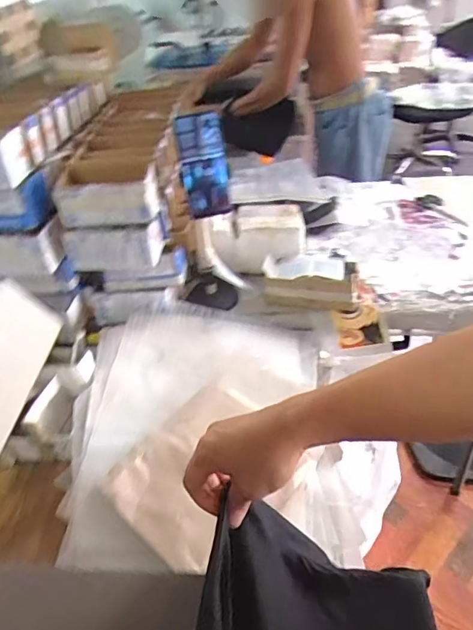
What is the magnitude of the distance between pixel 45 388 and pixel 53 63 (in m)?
0.63

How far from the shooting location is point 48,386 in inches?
30.25

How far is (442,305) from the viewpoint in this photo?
95.5cm

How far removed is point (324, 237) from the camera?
121.4cm

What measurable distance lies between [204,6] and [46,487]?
5.414 feet

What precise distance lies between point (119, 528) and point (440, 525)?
1.14 meters

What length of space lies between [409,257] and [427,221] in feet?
0.67

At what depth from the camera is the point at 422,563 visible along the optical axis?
132.2 centimetres

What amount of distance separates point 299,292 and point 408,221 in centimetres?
50.1

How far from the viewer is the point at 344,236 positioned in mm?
1230

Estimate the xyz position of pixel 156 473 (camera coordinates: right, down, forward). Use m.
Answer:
(-0.112, 0.222, 0.661)

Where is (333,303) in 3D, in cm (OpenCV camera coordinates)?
(19.5, -2.4, 95.0)

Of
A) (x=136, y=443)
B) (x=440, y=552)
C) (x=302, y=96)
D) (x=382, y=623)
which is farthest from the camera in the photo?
(x=302, y=96)

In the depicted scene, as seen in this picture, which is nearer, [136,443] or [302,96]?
[136,443]

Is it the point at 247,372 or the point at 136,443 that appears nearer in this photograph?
the point at 136,443

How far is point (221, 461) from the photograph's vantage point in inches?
16.01

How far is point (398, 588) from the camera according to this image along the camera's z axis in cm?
46.0

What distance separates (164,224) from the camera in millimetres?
892

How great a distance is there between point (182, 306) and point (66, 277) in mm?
228

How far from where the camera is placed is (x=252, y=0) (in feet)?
4.52

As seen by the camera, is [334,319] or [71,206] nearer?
[71,206]

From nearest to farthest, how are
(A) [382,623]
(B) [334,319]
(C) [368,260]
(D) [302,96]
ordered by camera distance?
(A) [382,623]
(B) [334,319]
(C) [368,260]
(D) [302,96]

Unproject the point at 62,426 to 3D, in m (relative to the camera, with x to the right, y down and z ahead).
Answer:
(-0.284, 0.181, 0.767)
